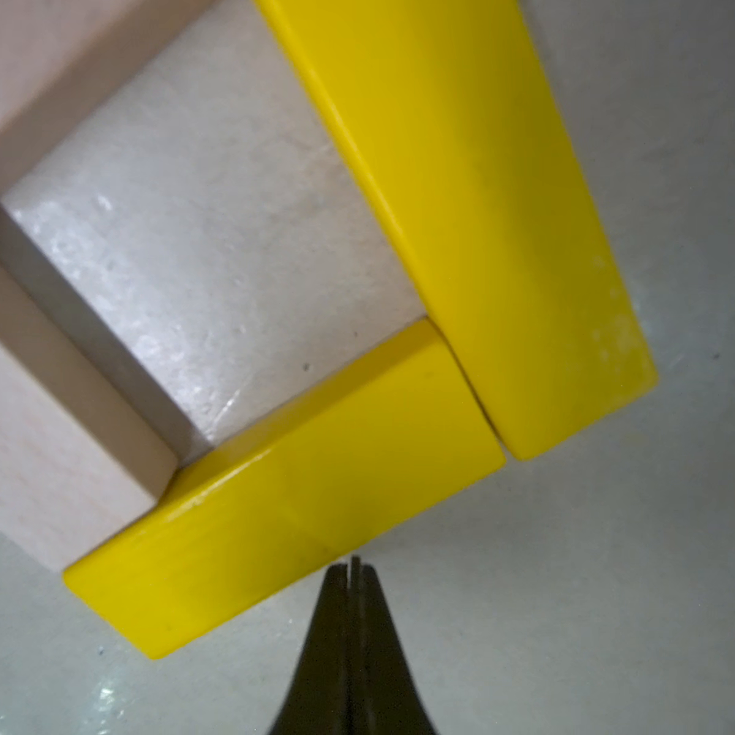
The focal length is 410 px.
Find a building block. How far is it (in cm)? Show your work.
Location: (277, 528)
Edge pixels: (88, 604), (466, 390)
Size in pixels = sqrt((466 - 88)^2 + (604 - 390)^2) = 434 px
Physical size ≈ 8.9 cm
Depth = focal length * physical size / size in pixels = 410 * 8.9 / 434 = 8.4 cm
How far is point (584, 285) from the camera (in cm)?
6.9
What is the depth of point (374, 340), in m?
0.087
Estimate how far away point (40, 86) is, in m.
0.060
